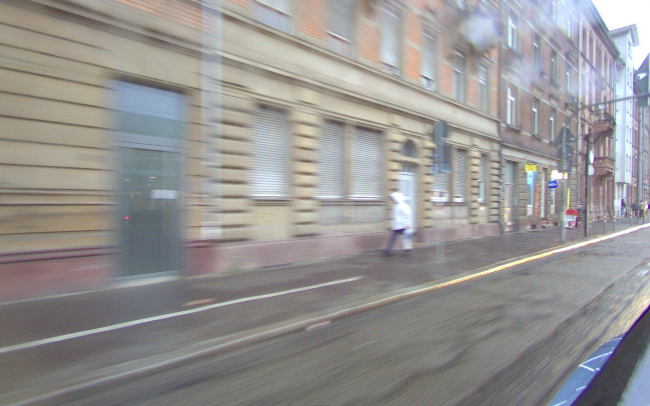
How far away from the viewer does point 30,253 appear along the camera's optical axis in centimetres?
474

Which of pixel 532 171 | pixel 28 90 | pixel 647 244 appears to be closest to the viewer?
pixel 28 90

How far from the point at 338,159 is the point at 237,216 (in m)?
3.37

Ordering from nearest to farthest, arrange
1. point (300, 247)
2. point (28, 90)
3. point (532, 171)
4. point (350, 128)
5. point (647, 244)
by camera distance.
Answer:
point (28, 90)
point (300, 247)
point (350, 128)
point (647, 244)
point (532, 171)

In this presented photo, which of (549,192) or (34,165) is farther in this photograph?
(549,192)

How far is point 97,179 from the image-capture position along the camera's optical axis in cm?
525

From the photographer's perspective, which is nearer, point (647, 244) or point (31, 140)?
point (31, 140)

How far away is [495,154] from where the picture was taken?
14.3 m

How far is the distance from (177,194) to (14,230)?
7.59ft

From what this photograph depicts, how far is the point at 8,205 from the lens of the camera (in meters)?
4.58

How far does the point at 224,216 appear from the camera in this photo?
6.54m

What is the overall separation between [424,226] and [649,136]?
54.9 meters

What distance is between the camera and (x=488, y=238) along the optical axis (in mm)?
12929

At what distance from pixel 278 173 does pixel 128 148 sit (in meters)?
3.06

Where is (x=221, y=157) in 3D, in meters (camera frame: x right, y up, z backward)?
(-1.90, 0.76, -6.47)

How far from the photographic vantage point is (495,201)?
14.5 m

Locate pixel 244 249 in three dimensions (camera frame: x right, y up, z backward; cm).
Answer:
(-154, -99, -679)

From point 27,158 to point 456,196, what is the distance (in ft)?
40.5

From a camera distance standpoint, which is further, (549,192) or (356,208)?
(549,192)

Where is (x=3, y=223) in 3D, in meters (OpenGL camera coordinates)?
(-4.30, -0.32, -4.56)

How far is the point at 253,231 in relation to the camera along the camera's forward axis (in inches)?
277

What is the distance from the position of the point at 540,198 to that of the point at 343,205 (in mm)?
14673

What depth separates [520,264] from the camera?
8388 millimetres
